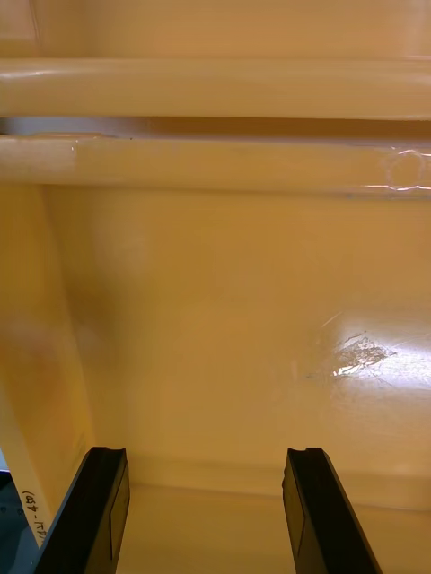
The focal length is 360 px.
Give me the depth of the yellow bin seen at (215, 314). Give it in millimeters. Reply in plain English. The distance between the lens and the yellow bin seen at (215, 314) is 215 mm.
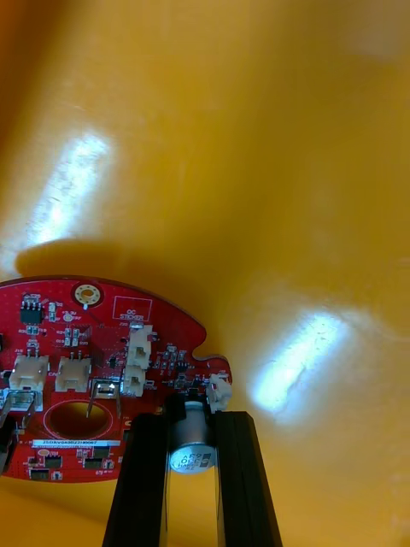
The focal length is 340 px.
Give me the depth of the round red circuit board seen at (94, 377). Give it in millimeters. Reply in plain English. The distance between the lens and the round red circuit board seen at (94, 377) is 105 mm.
